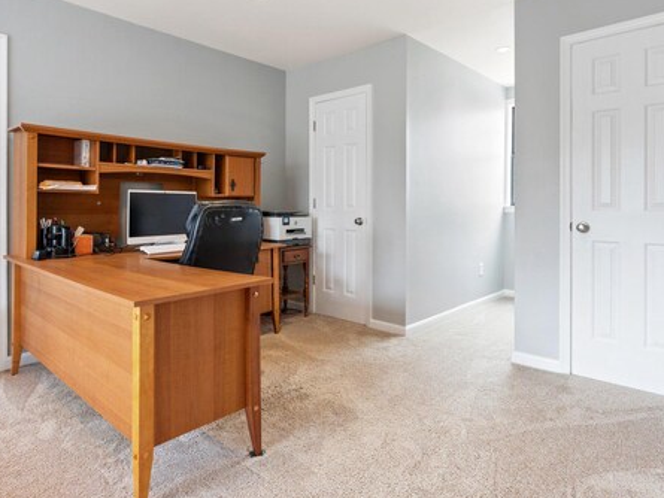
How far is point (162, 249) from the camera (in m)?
3.148
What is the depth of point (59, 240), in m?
2.797
